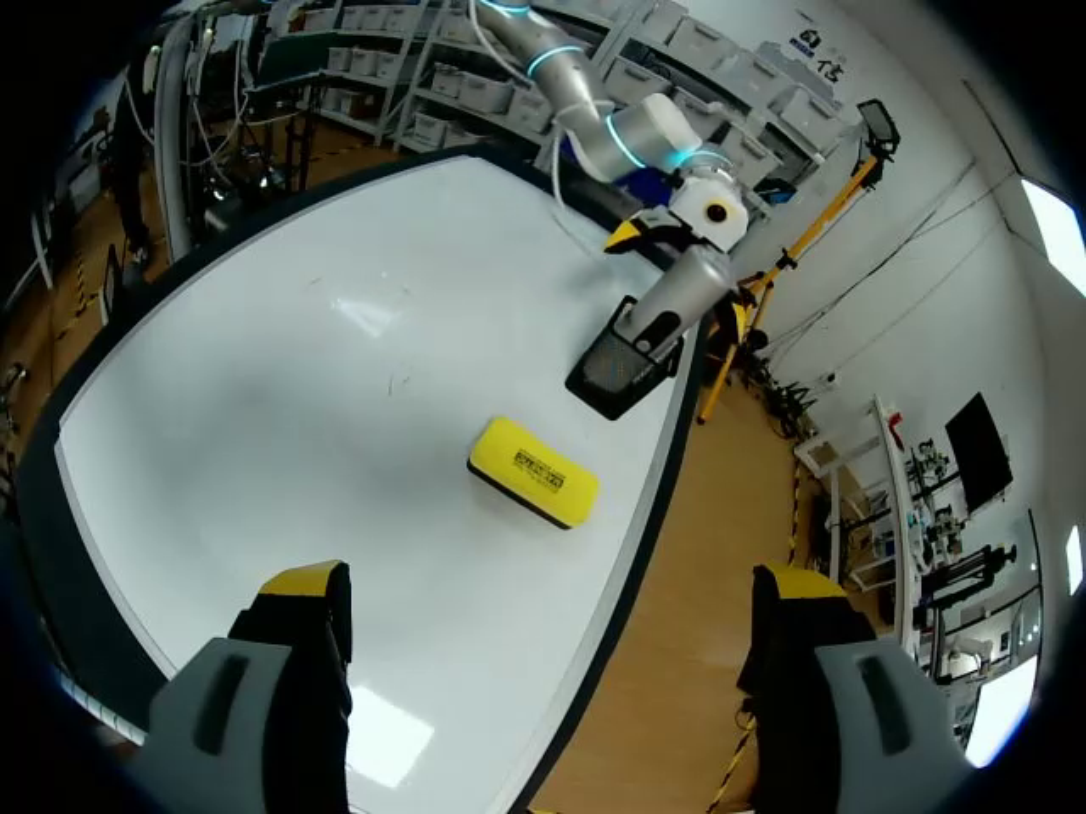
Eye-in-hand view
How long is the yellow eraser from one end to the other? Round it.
~11 centimetres

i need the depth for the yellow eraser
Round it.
~29 centimetres

